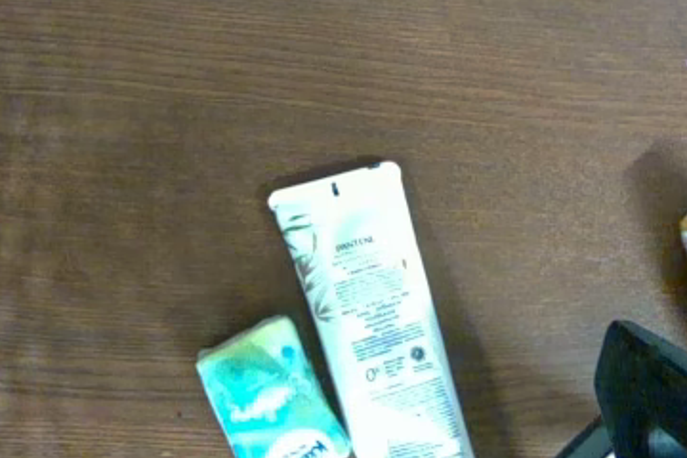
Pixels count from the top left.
1. If this image loads line by line from the top down, which of the white tube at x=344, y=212 or the small teal packet at x=281, y=426 appears on screen first?
The white tube
2. A caption banner slides in from one edge of the photo. From which edge, top or bottom, must it come to cover the small teal packet at x=281, y=426 before the white tube?
Bottom
